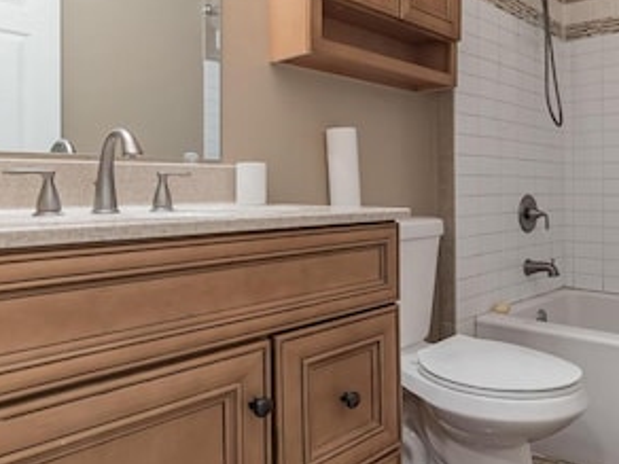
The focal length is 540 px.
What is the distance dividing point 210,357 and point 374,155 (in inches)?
45.4

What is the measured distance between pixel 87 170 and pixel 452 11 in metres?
1.18

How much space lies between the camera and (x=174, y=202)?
58.1 inches

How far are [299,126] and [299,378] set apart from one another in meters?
0.90

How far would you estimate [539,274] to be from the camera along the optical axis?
2.34 m

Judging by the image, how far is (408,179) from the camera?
200 centimetres

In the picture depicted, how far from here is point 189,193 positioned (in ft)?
4.92

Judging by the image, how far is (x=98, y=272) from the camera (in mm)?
824

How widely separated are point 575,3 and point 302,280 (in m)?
2.22

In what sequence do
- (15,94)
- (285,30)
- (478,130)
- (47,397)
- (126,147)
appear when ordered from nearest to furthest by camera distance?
(47,397) → (126,147) → (15,94) → (285,30) → (478,130)

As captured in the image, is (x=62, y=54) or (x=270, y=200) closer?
(x=62, y=54)

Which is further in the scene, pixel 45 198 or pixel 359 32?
pixel 359 32

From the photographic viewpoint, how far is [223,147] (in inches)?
61.3

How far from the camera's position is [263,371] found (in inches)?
38.4

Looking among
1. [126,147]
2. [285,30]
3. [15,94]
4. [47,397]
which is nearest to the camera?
[47,397]

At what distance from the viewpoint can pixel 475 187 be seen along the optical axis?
80.4 inches

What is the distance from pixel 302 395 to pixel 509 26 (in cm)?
182

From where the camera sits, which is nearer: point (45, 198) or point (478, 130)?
point (45, 198)

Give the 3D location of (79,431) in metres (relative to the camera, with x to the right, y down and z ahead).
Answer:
(-0.27, 0.25, 0.83)

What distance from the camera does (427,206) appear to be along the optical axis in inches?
80.3

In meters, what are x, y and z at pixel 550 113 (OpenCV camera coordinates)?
(1.11, -0.55, 2.31)

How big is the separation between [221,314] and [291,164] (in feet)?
2.76

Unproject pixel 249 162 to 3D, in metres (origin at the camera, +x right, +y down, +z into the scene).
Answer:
(-0.15, -0.20, 1.59)
